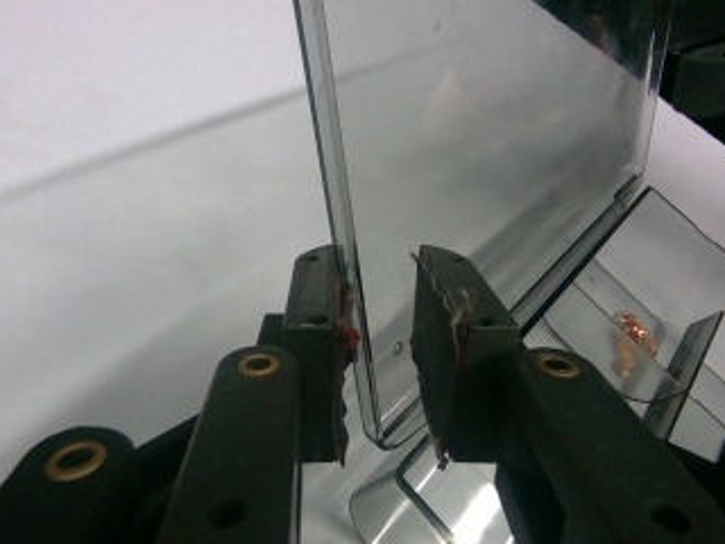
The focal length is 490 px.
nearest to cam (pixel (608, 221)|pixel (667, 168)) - pixel (608, 221)
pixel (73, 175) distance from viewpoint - 0.168 m
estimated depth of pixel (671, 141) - 0.360 m
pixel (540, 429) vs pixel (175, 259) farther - pixel (175, 259)
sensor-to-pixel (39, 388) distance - 0.129 m
